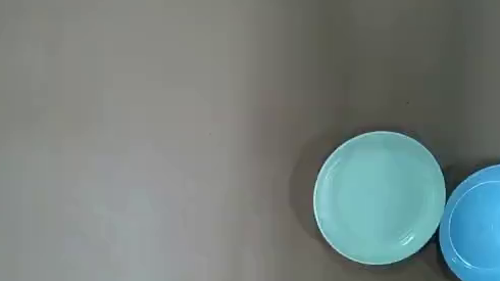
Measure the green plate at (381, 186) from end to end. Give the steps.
True span ≈ 19.7 cm
Edges: (372, 263), (386, 132)
Span in pixels = sqrt((386 - 372)^2 + (263 - 132)^2) = 132 px
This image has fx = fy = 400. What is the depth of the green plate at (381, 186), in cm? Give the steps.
Distance = focal length * true span / span in pixels = 400 * 19.7 / 132 = 59.7 cm
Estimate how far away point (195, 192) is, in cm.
59.5
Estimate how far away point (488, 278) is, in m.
0.601
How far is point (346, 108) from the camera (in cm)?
58.8
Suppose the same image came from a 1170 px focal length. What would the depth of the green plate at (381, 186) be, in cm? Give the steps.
Distance = focal length * true span / span in pixels = 1170 * 19.7 / 132 = 174.6 cm
